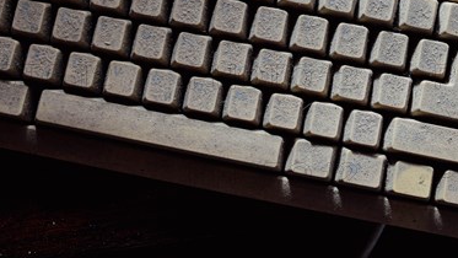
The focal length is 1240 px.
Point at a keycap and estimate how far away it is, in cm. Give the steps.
Location: (161, 129)
Endpoints: (38, 105), (281, 154)
Apparent span = √((281 - 38)² + (154 - 105)²) = 248 px
Physical span ≈ 11.9 cm
Distance from the camera = focal length × physical span / apparent span = 1240 × 11.9 / 248 = 59.5 cm
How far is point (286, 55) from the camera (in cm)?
59.9
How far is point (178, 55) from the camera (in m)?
0.60
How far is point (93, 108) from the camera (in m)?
0.59
